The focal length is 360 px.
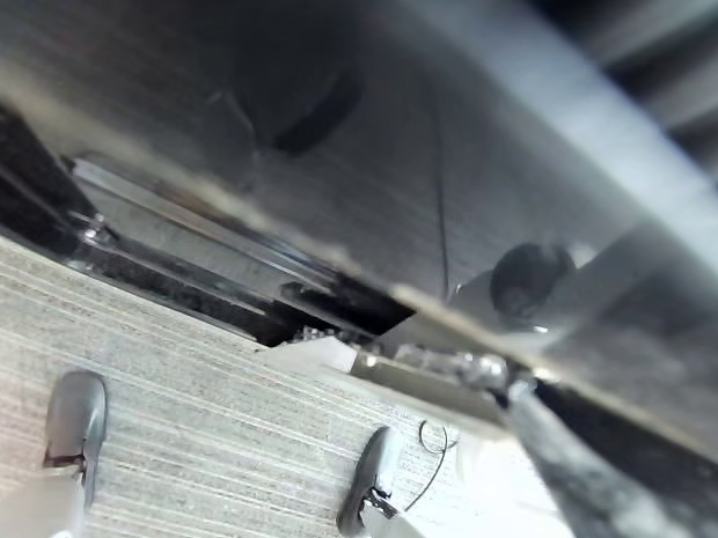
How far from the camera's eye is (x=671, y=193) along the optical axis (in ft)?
0.20

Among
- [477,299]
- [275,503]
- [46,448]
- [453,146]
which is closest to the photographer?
[453,146]

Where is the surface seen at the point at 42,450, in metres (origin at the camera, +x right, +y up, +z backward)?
(-0.446, -0.257, -0.499)

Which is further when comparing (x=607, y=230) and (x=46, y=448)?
(x=46, y=448)

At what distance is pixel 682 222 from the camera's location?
0.06 m

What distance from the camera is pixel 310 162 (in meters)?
0.07

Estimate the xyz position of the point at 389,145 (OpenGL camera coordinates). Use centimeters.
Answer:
(0.6, 2.3, -6.7)

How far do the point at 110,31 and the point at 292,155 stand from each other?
32 millimetres

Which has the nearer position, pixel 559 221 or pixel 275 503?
pixel 559 221

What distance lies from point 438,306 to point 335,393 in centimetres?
60.2

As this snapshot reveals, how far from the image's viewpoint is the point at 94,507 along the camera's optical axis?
1.670 ft

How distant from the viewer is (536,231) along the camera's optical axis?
0.07 metres

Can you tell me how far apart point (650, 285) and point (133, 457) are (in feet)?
2.19

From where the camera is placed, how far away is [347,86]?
0.06 metres

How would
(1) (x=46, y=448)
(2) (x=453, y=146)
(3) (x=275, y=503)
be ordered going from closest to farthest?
1. (2) (x=453, y=146)
2. (1) (x=46, y=448)
3. (3) (x=275, y=503)

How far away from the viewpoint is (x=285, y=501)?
59.0 cm

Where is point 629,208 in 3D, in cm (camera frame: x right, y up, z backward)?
(4.8, 1.1, -6.4)

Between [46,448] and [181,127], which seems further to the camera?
[46,448]

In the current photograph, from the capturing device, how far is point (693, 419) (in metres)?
0.07

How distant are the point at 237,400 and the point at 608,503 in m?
0.57

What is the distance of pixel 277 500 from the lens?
1.922 ft

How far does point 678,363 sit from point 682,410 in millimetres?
10

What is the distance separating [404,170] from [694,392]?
8.1 cm
